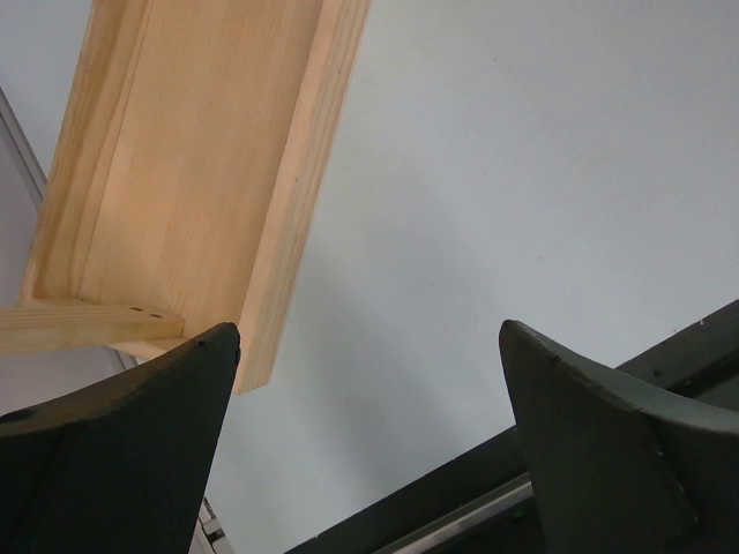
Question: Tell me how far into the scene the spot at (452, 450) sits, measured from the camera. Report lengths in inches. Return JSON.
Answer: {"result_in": 14.0}

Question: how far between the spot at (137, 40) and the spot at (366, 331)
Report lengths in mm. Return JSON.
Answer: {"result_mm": 359}

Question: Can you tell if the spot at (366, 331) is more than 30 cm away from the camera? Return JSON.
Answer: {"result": true}

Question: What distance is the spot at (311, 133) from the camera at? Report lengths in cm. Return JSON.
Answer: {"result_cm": 34.7}

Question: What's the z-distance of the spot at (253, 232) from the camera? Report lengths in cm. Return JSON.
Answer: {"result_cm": 40.1}

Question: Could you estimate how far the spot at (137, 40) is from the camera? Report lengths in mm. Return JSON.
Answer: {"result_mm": 434}

